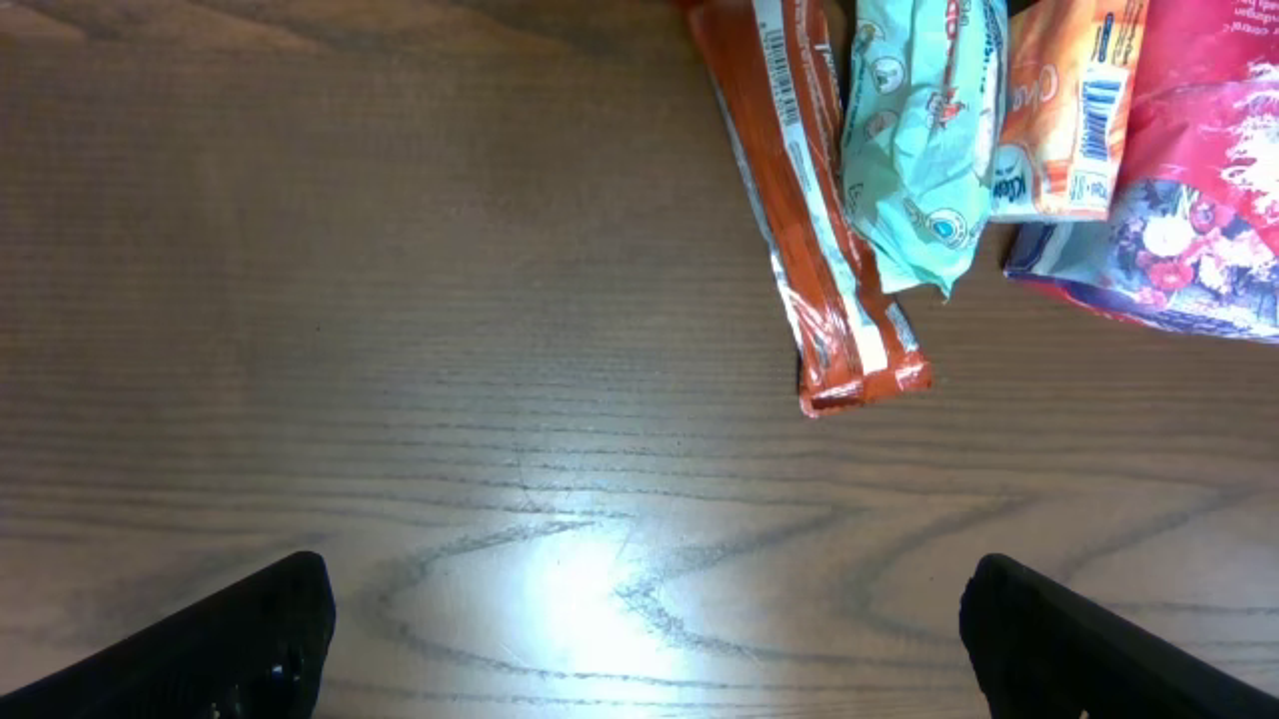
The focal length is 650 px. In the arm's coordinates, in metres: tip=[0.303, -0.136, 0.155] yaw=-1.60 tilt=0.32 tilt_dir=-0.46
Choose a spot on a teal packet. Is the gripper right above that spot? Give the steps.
Teal packet: pixel (930, 42)
Spot straight below the gripper: (585, 375)
Gap right in the picture ≈ 0.109 m
Gap up in the picture ≈ 0.115 m
Picture right, in the arm's axes = (cos(yaw), sin(yaw)) = (cos(-1.60), sin(-1.60)) = (-0.029, -1.000)
Picture up, in the arm's axes = (-sin(yaw), cos(yaw)) = (1.000, -0.029)
Move = gap right × picture right + gap up × picture up = 0.109 × (-0.029, -1.000) + 0.115 × (1.000, -0.029) = (0.112, -0.112) m
Target = tip + move = (0.303, -0.136) + (0.112, -0.112) = (0.415, -0.248) m
Distance to move = √(0.112² + (-0.112)²) = 0.158 m
Lined up (within 0.02 m)? 0.158 ≥ 0.02, so no
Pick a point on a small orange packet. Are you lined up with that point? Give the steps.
Small orange packet: pixel (762, 38)
Spot straight below the gripper: (585, 375)
Gap right in the picture ≈ 0.059 m
Gap up in the picture ≈ 0.119 m
Picture right, in the arm's axes = (cos(yaw), sin(yaw)) = (cos(-1.60), sin(-1.60)) = (-0.029, -1.000)
Picture up, in the arm's axes = (-sin(yaw), cos(yaw)) = (1.000, -0.029)
Move = gap right × picture right + gap up × picture up = 0.059 × (-0.029, -1.000) + 0.119 × (1.000, -0.029) = (0.117, -0.062) m
Target = tip + move = (0.303, -0.136) + (0.117, -0.062) = (0.420, -0.198) m
Distance to move = √(0.117² + (-0.062)²) = 0.132 m
Lined up (within 0.02 m)? 0.132 ≥ 0.02, so no
